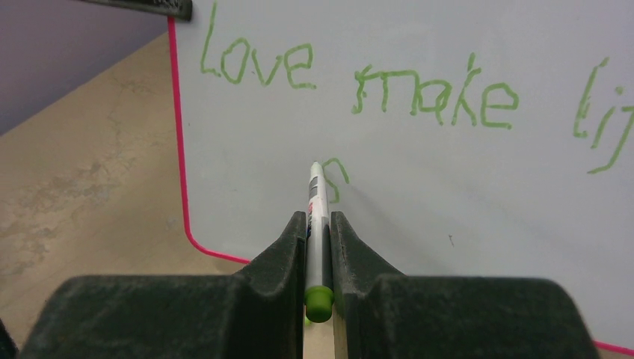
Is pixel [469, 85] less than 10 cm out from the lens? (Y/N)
N
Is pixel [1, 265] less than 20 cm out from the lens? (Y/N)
N
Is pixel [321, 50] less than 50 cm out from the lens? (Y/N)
Y
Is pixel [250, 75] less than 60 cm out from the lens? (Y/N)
Y
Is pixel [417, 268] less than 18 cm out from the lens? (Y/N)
N
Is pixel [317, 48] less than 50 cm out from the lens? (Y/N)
Y
